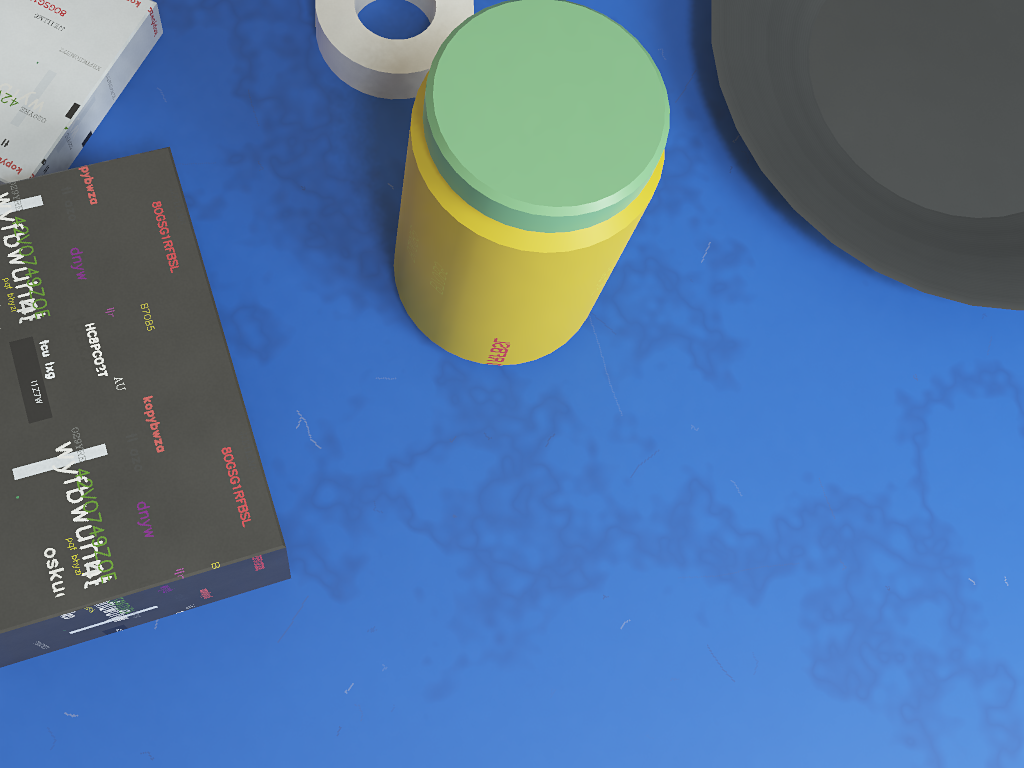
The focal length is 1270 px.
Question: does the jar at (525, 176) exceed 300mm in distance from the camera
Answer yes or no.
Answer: yes

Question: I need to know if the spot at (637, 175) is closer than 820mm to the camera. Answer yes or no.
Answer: yes

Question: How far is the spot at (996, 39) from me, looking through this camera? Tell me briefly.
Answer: Maybe 549mm.

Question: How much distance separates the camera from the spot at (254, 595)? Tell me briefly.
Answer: Roughly 438mm from the viewpoint.

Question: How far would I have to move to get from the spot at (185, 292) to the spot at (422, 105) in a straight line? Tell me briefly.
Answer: Roughly 98mm.

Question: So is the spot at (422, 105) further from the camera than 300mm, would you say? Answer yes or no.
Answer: yes

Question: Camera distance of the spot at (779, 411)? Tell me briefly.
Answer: The depth is 486mm.

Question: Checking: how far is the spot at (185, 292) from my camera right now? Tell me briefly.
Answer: Maybe 406mm.

